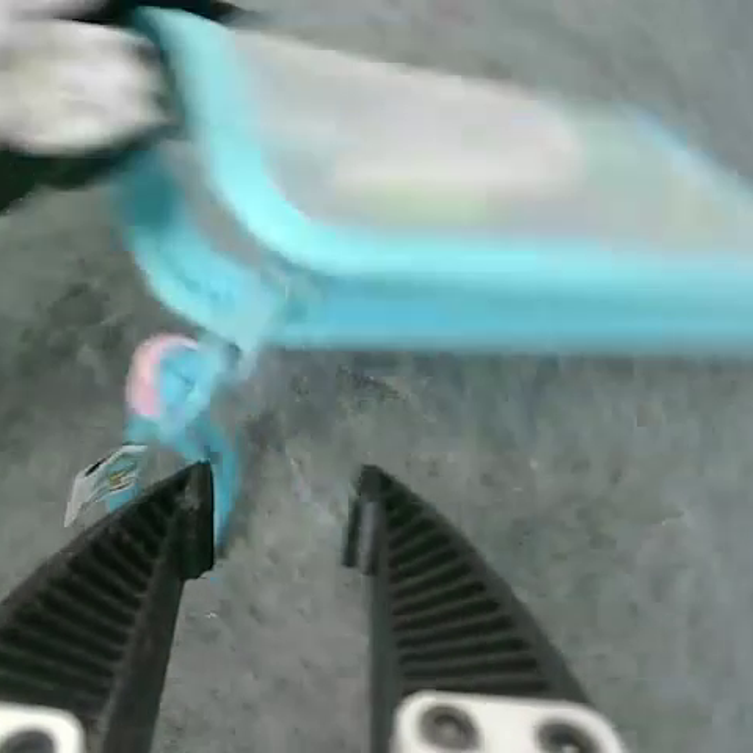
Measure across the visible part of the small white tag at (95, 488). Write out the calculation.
Physical span ≈ 3.1 cm
Opposite edges: (66, 507), (143, 459)
Apparent span = √((143 − 66)² + (507 − 459)²) = 91 px
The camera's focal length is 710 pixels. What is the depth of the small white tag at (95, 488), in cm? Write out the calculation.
Depth = focal length × physical span ÷ apparent span = 710 × 3.1 ÷ 91 = 24.2 cm
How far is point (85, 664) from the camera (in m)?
0.085
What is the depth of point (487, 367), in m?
0.274
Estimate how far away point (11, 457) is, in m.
0.244
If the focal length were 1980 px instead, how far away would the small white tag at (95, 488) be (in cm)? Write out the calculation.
Depth = focal length × physical span ÷ apparent span = 1980 × 3.1 ÷ 91 = 67.5 cm
